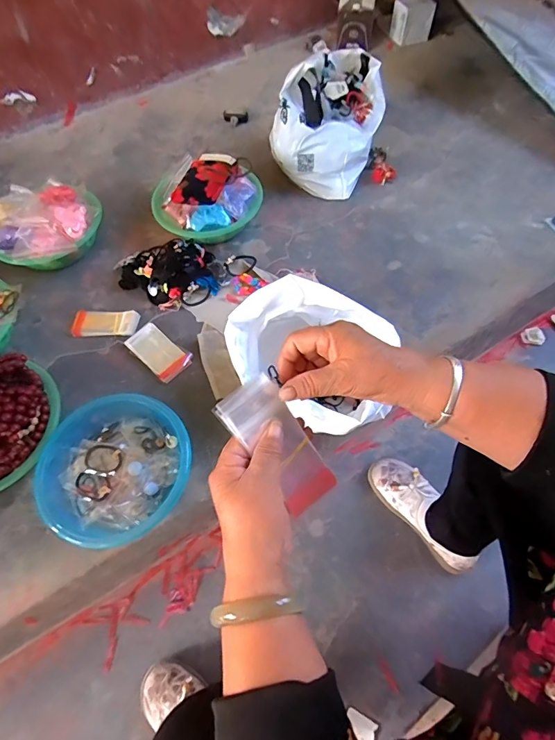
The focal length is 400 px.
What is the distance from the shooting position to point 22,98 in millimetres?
1120

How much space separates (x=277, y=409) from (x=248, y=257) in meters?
0.59

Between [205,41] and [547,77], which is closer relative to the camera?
[547,77]

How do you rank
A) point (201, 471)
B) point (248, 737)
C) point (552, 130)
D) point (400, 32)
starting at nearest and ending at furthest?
point (248, 737), point (201, 471), point (552, 130), point (400, 32)

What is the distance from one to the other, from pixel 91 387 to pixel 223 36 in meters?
1.23

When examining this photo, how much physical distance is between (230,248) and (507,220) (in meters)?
0.64

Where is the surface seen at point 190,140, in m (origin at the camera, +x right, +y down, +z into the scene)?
(-0.246, -0.649, 1.137)

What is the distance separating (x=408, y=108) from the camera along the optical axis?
46.30 inches

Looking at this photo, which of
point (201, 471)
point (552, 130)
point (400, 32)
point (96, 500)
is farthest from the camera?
point (400, 32)

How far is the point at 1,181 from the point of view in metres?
1.09

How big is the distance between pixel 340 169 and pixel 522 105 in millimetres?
548

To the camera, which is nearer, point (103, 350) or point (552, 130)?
point (103, 350)

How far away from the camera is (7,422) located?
0.59 meters

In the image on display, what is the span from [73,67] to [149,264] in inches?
30.18

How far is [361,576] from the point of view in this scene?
75.6cm

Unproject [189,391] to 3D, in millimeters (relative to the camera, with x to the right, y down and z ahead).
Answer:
(-163, 40, 740)

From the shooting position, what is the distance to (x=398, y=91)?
47.40 inches

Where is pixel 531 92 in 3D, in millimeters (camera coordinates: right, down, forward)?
(671, -732, 1060)

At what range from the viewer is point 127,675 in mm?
686

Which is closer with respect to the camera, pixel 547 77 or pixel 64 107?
pixel 547 77

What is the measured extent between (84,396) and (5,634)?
37.2 cm

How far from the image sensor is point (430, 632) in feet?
2.32

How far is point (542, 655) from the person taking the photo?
0.865ft
